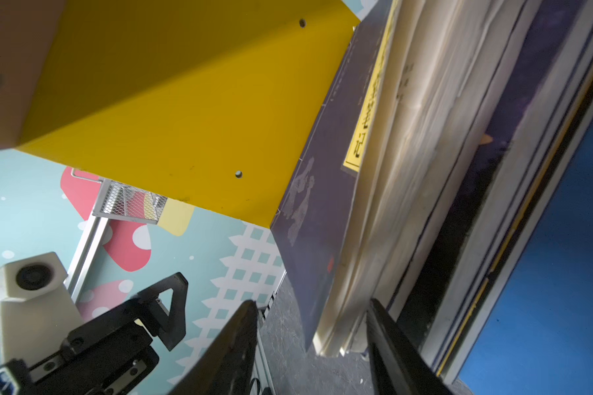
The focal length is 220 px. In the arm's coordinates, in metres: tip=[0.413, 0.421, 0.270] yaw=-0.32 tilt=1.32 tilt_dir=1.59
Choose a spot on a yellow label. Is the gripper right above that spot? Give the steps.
Yellow label: at (350, 165)
Spot straight below the gripper: (322, 317)
Offset right in the picture ≈ 0.029 m
Offset up in the picture ≈ 0.066 m
Picture right, in the arm's axes = (cos(yaw), sin(yaw)) = (cos(-0.32), sin(-0.32)) = (0.949, -0.315)
Picture up, in the arm's axes = (-sin(yaw), cos(yaw)) = (0.315, 0.949)
Move = offset right * picture right + offset up * picture up = 0.029 * (0.949, -0.315) + 0.066 * (0.315, 0.949) = (0.048, 0.053) m
Target = tip + move = (0.413, 0.421) + (0.048, 0.053) = (0.461, 0.474) m
Distance to move = sqrt(0.048^2 + 0.053^2) = 0.072 m
Lined up (within 0.02 m)? 0.072 >= 0.02, so no
